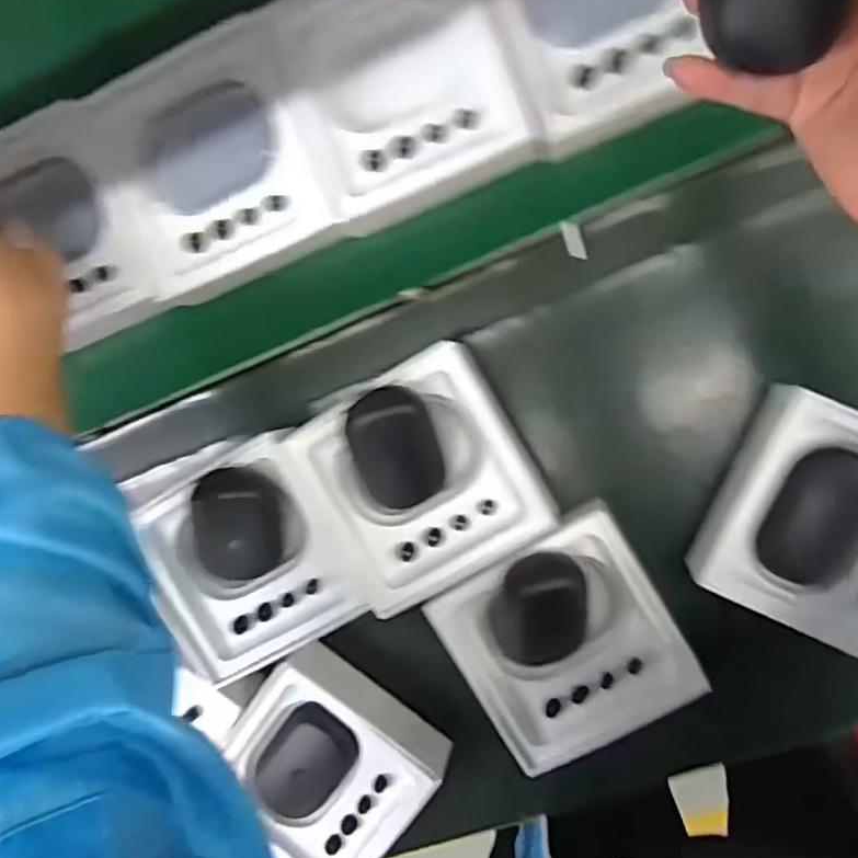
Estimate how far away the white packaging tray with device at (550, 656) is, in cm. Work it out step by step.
Edge pixels: (517, 555), (624, 737)
True span ~ 13.8 cm
Span in pixels = sqrt((624 - 517)**2 + (737 - 555)**2) = 211 px
Focal length ~ 680 px
Depth = focal length * true span / span in pixels = 680 * 13.8 / 211 = 44.5 cm
